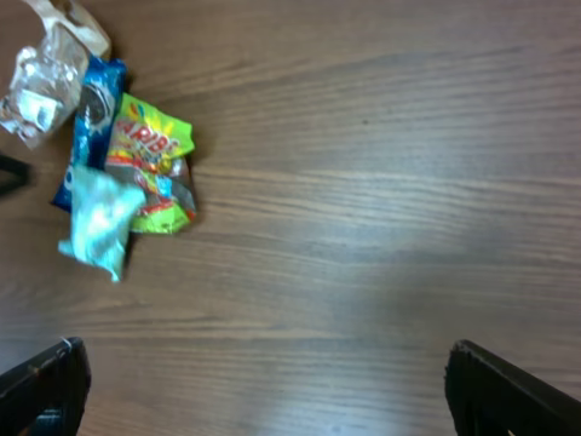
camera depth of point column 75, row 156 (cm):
43.8
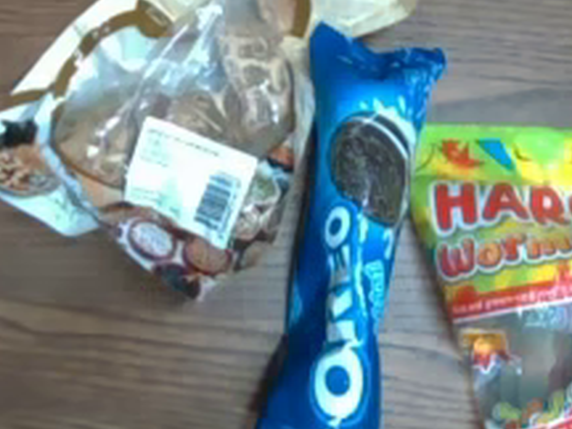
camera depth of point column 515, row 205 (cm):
38.6
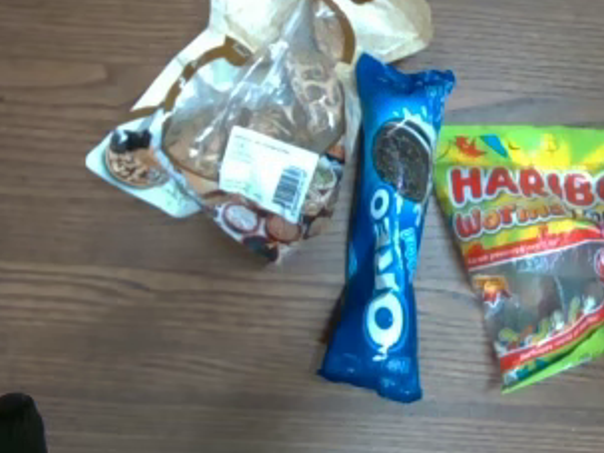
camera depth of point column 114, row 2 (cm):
41.3
